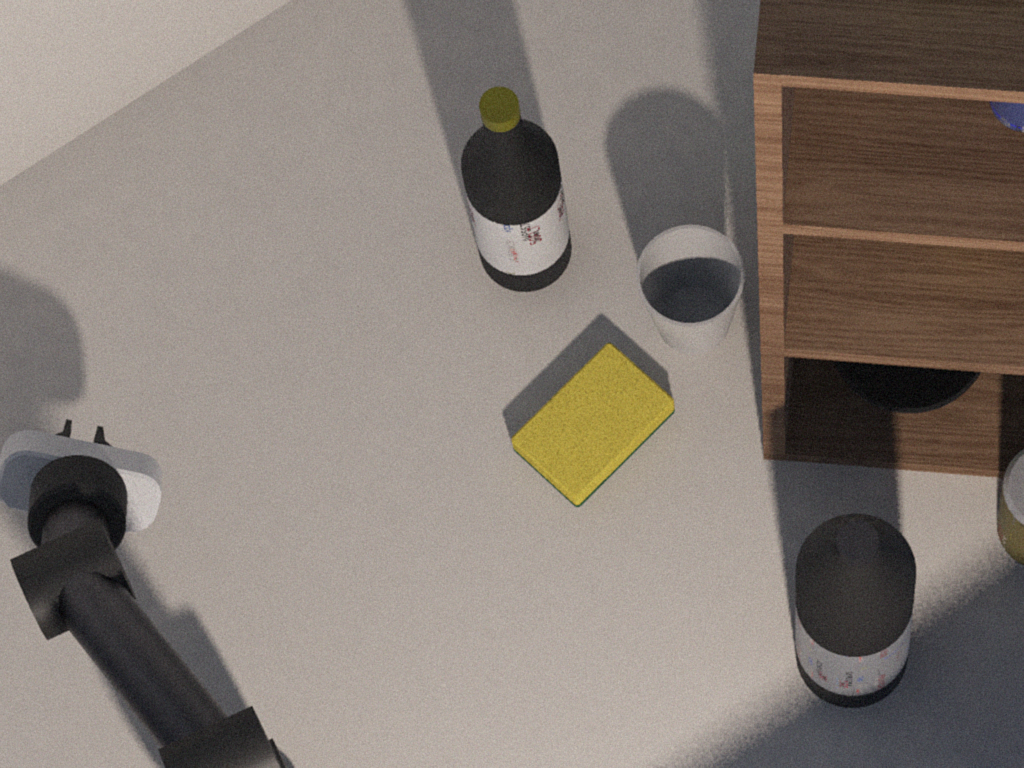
Depth to the bottle near column 854, row 609, please.
approximately 281 centimeters
Depth to the sponge near column 593, row 424, please.
approximately 311 centimeters
Depth to the cup near column 691, row 286, please.
approximately 316 centimeters
